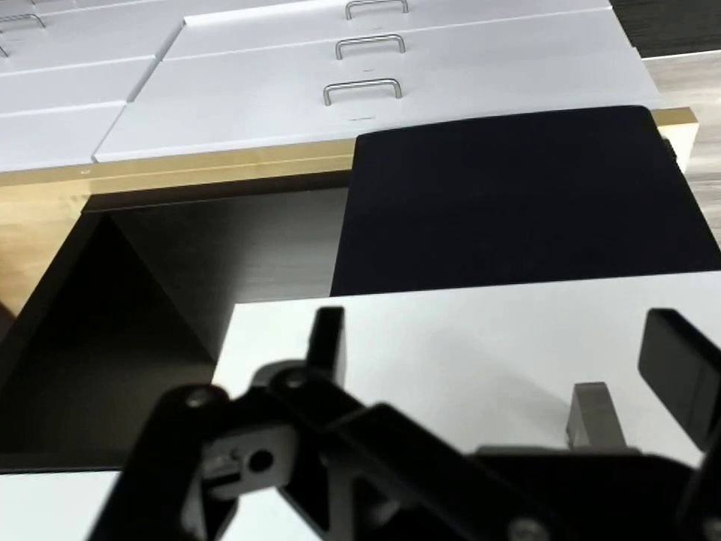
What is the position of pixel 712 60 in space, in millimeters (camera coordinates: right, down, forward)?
(967, -578, 1464)

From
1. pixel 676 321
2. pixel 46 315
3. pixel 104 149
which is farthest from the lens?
pixel 104 149

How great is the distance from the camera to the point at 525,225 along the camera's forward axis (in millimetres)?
486

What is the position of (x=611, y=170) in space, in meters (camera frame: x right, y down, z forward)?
(0.242, -0.096, 0.517)

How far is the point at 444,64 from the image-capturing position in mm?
825

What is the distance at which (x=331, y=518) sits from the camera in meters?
0.101

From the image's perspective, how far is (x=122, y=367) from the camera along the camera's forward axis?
30.59 inches

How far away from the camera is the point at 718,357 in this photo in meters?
0.125

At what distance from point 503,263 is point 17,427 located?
20.89 inches

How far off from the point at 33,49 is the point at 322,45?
0.617 m

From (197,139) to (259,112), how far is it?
9.7cm

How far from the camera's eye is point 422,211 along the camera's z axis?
525 millimetres

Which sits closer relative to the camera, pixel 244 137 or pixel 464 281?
pixel 464 281

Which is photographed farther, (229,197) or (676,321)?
(229,197)

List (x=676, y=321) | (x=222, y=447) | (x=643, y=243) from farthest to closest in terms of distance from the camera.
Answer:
(x=643, y=243), (x=676, y=321), (x=222, y=447)

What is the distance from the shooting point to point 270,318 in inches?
11.59

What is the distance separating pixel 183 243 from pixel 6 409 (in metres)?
0.300

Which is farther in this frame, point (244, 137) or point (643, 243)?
point (244, 137)

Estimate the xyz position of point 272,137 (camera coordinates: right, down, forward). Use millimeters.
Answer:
(-120, -181, 761)

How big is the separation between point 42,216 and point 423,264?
2.076 feet

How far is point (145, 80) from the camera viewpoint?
980mm

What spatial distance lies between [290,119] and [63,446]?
1.649ft

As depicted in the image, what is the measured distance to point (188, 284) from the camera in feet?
2.852
